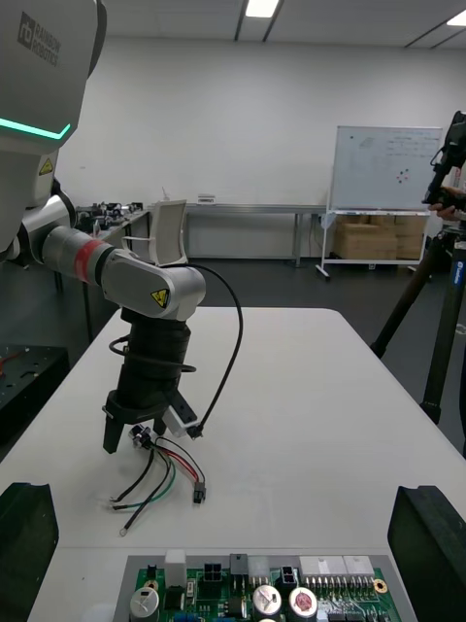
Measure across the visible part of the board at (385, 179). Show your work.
True span: about 90.2 cm
Opposite edges: (385, 209), (386, 128)
Span in pixels = sqrt((386 - 385)^2 + (209 - 128)^2) = 81 px
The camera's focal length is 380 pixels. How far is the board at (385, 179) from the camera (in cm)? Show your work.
Distance from the camera = focal length * true span / span in pixels = 380 * 90.2 / 81 = 423.2 cm
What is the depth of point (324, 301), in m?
3.716
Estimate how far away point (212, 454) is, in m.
0.592
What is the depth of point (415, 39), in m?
4.343
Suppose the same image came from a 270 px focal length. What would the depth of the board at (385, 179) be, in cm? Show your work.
Distance from the camera = focal length * true span / span in pixels = 270 * 90.2 / 81 = 300.7 cm
